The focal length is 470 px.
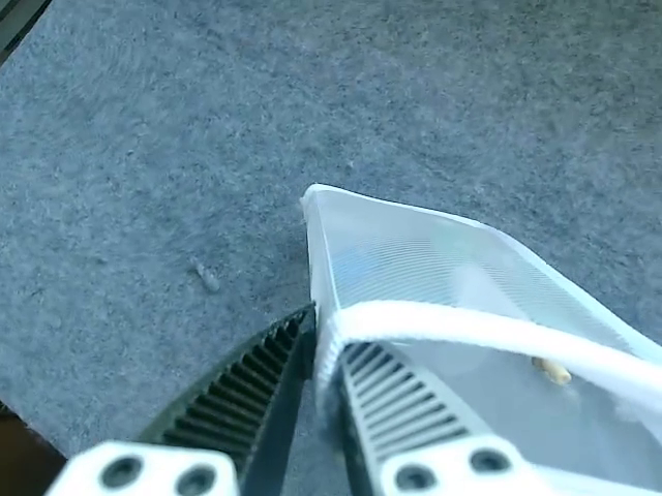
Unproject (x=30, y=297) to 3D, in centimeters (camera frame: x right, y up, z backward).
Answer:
(-21.8, -3.4, -33.8)

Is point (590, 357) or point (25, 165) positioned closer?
point (590, 357)

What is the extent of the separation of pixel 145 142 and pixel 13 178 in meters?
0.11

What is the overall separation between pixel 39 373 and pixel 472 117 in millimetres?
350

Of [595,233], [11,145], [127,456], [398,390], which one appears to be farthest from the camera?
[11,145]

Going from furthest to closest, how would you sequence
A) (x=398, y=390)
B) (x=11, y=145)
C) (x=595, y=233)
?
(x=11, y=145), (x=595, y=233), (x=398, y=390)

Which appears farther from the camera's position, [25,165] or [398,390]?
[25,165]

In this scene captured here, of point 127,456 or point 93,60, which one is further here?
point 93,60

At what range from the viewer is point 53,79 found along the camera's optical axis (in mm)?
379

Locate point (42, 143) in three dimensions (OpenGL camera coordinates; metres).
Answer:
(-0.226, 0.083, -0.366)

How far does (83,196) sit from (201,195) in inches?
3.61

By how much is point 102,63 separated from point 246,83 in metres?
0.12

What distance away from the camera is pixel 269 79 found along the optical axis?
35.6 cm

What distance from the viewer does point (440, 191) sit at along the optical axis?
32.1 centimetres

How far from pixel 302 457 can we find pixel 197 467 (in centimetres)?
23.6

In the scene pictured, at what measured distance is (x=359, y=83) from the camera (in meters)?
0.35

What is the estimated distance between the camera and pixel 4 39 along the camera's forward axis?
397 mm

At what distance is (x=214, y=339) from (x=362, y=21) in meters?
0.26

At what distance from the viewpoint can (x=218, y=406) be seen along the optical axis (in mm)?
93

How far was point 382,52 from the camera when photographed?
0.35m

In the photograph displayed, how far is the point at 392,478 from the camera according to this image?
7.3 cm

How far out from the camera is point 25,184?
14.17 inches

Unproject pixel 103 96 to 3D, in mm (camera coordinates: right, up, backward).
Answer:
(-180, 120, -369)
